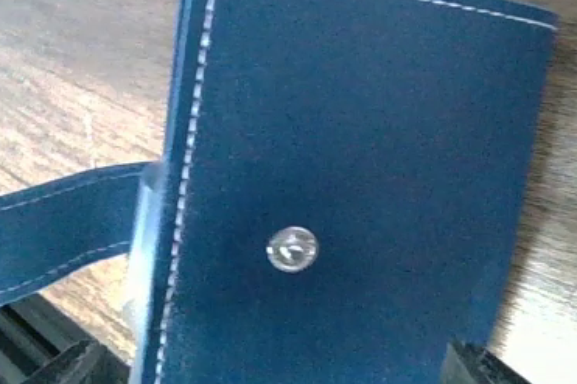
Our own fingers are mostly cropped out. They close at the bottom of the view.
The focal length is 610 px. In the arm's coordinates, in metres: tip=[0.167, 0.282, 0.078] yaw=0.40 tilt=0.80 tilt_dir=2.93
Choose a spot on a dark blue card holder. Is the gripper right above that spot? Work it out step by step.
Dark blue card holder: pixel (353, 109)
Going straight down, the gripper lands at: (374, 337)
Offset right in the picture ≈ 0.002 m
Offset up in the picture ≈ 0.043 m
Picture right, in the arm's axes = (cos(yaw), sin(yaw)) = (cos(0.40), sin(0.40)) = (0.921, 0.389)
Picture up, in the arm's axes = (-sin(yaw), cos(yaw)) = (-0.389, 0.921)
Move = offset right × picture right + offset up × picture up = 0.002 × (0.921, 0.389) + 0.043 × (-0.389, 0.921) = (-0.015, 0.040) m
New position = tip + move = (0.167, 0.282) + (-0.015, 0.040) = (0.152, 0.322) m
Distance to move = √((-0.015)² + 0.040²) = 0.043 m
Lined up (within 0.02 m)? 0.043 ≥ 0.02, so no
